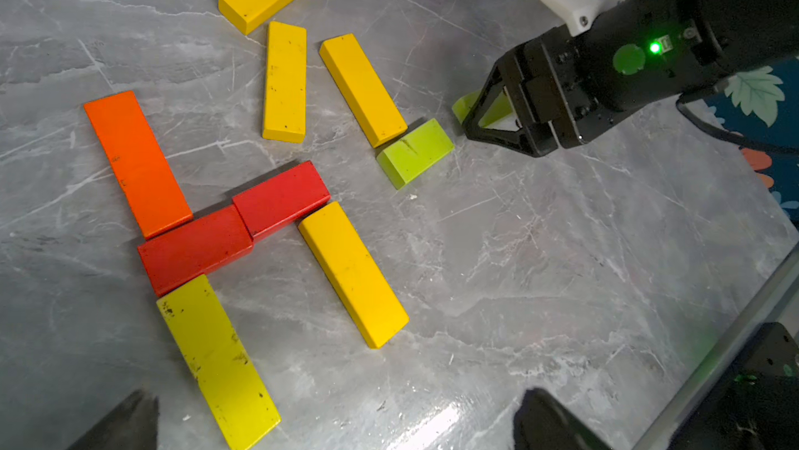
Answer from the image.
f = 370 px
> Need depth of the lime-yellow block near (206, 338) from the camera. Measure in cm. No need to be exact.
21 centimeters
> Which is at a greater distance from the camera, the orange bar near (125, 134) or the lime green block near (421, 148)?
The lime green block
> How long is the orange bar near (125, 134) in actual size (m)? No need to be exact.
0.09 meters
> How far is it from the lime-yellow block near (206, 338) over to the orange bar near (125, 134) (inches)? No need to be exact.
5 inches
